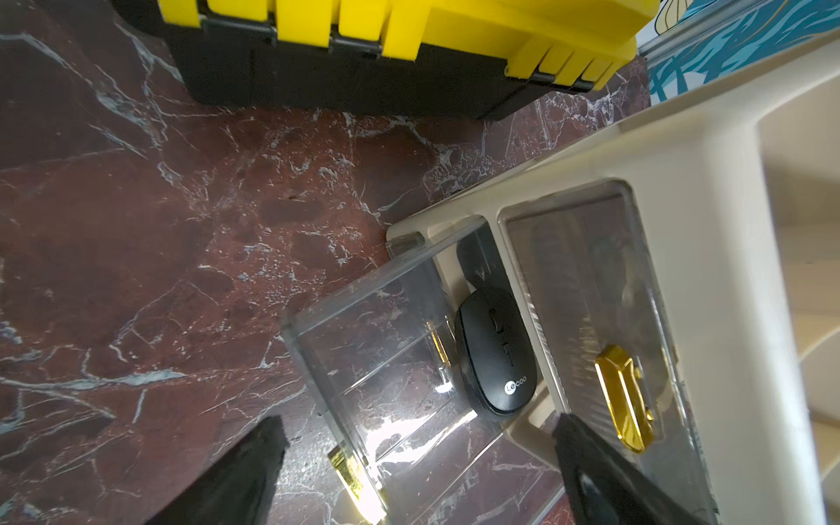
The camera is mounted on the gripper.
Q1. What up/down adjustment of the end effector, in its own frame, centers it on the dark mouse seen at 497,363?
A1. 77 millimeters down.

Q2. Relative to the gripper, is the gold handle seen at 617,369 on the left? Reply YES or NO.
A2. NO.

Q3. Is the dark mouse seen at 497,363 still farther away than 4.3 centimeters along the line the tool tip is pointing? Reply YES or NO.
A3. YES.

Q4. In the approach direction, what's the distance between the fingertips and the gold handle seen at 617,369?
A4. Roughly 34 millimeters.

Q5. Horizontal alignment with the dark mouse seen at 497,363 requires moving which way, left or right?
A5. Right.

